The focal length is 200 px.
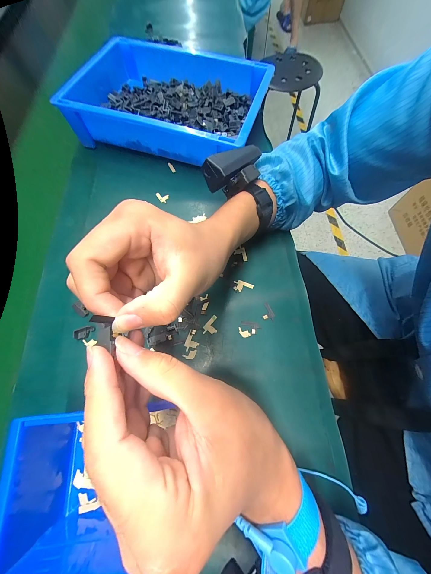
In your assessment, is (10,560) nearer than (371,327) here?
Yes

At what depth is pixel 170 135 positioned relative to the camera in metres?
0.300

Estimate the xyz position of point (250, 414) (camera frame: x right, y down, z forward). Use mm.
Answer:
(22, 80, 129)

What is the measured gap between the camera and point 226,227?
19.8cm

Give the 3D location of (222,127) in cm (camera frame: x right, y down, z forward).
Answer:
(1.3, -27.1, 34.8)

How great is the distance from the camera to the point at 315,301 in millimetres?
448

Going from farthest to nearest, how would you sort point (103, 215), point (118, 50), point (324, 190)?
point (118, 50) → point (103, 215) → point (324, 190)

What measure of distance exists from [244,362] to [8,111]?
160.6 centimetres

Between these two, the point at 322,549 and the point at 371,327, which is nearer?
the point at 322,549

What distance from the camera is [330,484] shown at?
0.651 ft

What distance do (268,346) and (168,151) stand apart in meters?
0.337

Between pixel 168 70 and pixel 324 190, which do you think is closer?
pixel 324 190

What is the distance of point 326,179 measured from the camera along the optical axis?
0.291 metres

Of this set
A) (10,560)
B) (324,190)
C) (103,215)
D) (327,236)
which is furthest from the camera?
(327,236)

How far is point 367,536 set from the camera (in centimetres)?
15.6

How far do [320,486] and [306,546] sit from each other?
0.090 meters

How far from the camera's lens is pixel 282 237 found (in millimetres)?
308

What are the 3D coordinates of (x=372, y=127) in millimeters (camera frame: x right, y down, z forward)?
(177, -179, 230)

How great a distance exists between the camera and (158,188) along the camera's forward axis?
34.6 cm

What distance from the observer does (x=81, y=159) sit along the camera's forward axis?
369 mm

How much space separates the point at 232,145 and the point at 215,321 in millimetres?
243

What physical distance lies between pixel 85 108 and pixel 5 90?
1.190 meters

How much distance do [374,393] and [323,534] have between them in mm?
312
